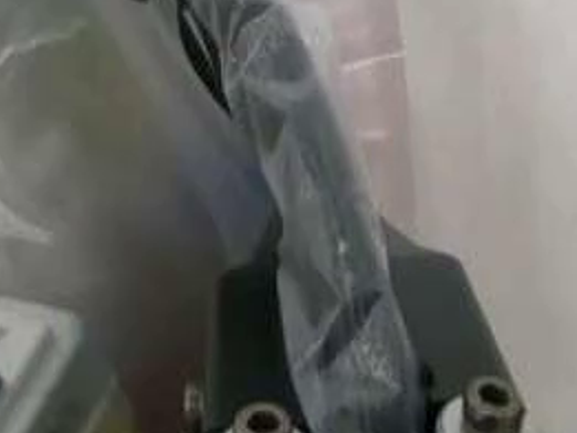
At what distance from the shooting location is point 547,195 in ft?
1.542

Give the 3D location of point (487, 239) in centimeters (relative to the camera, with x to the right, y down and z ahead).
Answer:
(12.9, 1.2, 48.0)

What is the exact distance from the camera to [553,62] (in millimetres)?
443

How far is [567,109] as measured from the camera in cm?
45.2

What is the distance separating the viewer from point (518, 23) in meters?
0.437

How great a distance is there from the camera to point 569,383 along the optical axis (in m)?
0.513

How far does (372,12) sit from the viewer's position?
1.273 feet

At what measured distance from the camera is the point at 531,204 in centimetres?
47.2

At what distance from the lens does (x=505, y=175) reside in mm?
466

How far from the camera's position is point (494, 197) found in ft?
1.547

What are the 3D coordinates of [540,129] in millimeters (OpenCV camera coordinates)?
(155, -40, 457)
